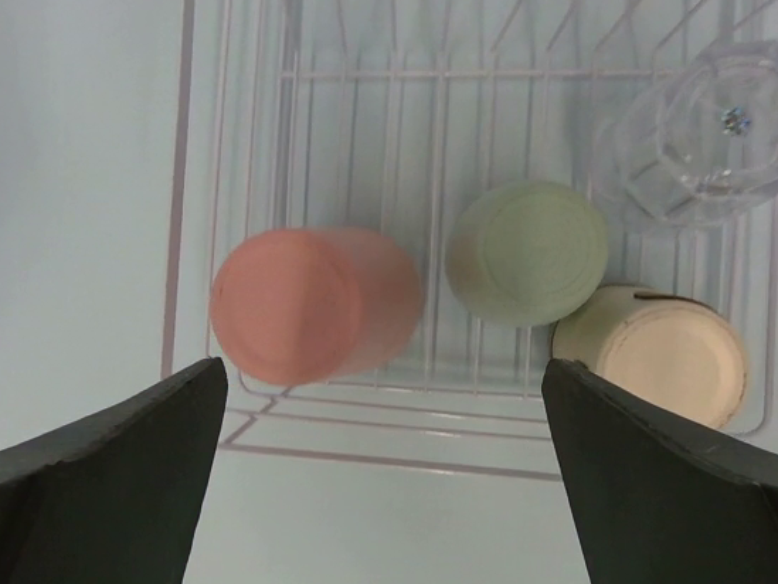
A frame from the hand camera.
### Seen from the camera, would moving rightward make the gripper's sideways miss of the beige cup at column 659, row 346 worse? Format: JSON
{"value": "no"}

### Which is horizontally closer to the left edge of the image, the salmon-red cup at column 313, row 305 or the beige cup at column 659, row 346? Format: JSON
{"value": "the salmon-red cup"}

